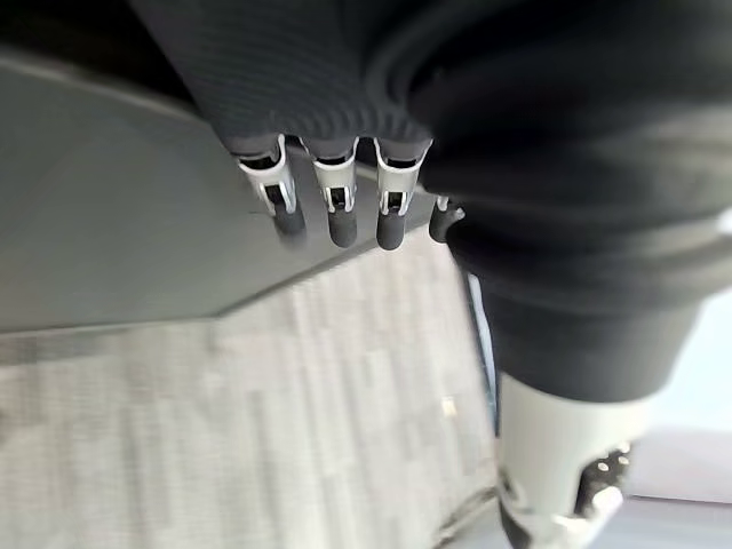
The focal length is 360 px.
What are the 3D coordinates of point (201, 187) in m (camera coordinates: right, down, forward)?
(-0.072, -0.045, 0.150)

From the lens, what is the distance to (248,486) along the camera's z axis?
68.3cm

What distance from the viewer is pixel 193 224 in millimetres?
182

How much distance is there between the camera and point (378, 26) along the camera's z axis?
0.055 m

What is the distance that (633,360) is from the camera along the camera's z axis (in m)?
0.064

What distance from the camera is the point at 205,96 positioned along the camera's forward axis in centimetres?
7.8

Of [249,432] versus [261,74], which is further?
[249,432]

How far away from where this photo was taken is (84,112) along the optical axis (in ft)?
0.324

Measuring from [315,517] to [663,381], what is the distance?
862mm

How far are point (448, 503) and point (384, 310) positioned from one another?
0.605 meters

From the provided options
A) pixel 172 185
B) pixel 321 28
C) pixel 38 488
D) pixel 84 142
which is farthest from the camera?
pixel 38 488

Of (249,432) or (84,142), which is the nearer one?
(84,142)

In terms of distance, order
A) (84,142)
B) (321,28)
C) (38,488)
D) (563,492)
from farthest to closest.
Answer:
(38,488), (84,142), (563,492), (321,28)

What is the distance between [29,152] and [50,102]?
0.028 metres

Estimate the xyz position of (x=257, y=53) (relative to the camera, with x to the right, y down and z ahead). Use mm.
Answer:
(-21, -43, 63)

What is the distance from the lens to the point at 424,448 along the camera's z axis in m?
1.032

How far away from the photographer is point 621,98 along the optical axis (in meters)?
0.046

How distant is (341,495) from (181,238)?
0.803m

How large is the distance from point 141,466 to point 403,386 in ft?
2.085

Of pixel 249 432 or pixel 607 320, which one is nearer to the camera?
pixel 607 320

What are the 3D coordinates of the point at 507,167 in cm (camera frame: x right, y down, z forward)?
(2.1, -2.0, 5.6)

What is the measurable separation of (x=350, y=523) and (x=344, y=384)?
1.019ft

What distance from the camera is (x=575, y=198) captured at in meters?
0.053
